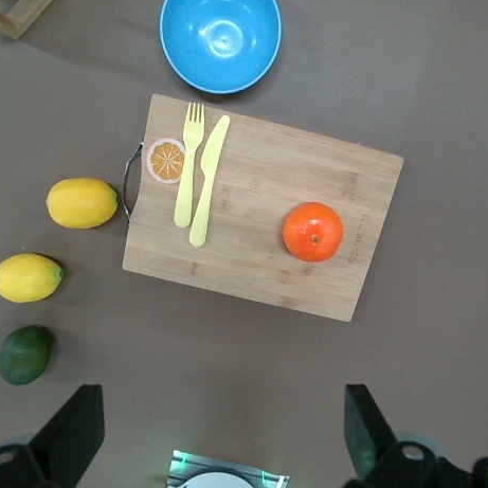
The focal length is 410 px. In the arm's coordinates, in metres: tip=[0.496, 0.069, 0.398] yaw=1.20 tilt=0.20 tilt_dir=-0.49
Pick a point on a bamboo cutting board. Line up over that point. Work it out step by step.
Bamboo cutting board: at (258, 208)
Where the gripper would land: (249, 201)
Error right in the image ≈ 0.012 m
Error up in the image ≈ -0.009 m
Image right, in the arm's axes = (cos(yaw), sin(yaw)) = (cos(1.20), sin(1.20)) = (0.362, 0.932)
Image up, in the arm's axes = (-sin(yaw), cos(yaw)) = (-0.932, 0.362)
Move = error right × image right + error up × image up = 0.012 × (0.362, 0.932) + (-0.009) × (-0.932, 0.362) = (0.013, 0.008) m
New position = tip + move = (0.496, 0.069) + (0.013, 0.008) = (0.509, 0.077) m
Distance to move = √(0.013² + 0.008²) = 0.015 m
Lined up to begin with (within 0.02 m)? 0.015 < 0.02, so yes
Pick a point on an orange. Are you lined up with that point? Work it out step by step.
Orange: at (311, 232)
Where the gripper would land: (249, 201)
Error right in the image ≈ 0.075 m
Error up in the image ≈ -0.028 m
Image right, in the arm's axes = (cos(yaw), sin(yaw)) = (cos(1.20), sin(1.20)) = (0.362, 0.932)
Image up, in the arm's axes = (-sin(yaw), cos(yaw)) = (-0.932, 0.362)
Move = error right × image right + error up × image up = 0.075 × (0.362, 0.932) + (-0.028) × (-0.932, 0.362) = (0.053, 0.060) m
New position = tip + move = (0.496, 0.069) + (0.053, 0.060) = (0.549, 0.129) m
Distance to move = √(0.053² + 0.060²) = 0.080 m
Lined up (within 0.02 m)? 0.080 ≥ 0.02, so no
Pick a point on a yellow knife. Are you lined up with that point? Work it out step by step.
Yellow knife: at (209, 181)
Where the gripper would land: (249, 201)
Error right in the image ≈ -0.051 m
Error up in the image ≈ 0.027 m
Image right, in the arm's axes = (cos(yaw), sin(yaw)) = (cos(1.20), sin(1.20)) = (0.362, 0.932)
Image up, in the arm's axes = (-sin(yaw), cos(yaw)) = (-0.932, 0.362)
Move = error right × image right + error up × image up = -0.051 × (0.362, 0.932) + 0.027 × (-0.932, 0.362) = (-0.044, -0.038) m
New position = tip + move = (0.496, 0.069) + (-0.044, -0.038) = (0.452, 0.031) m
Distance to move = √((-0.044)² + (-0.038)²) = 0.058 m
Lined up (within 0.02 m)? 0.058 ≥ 0.02, so no
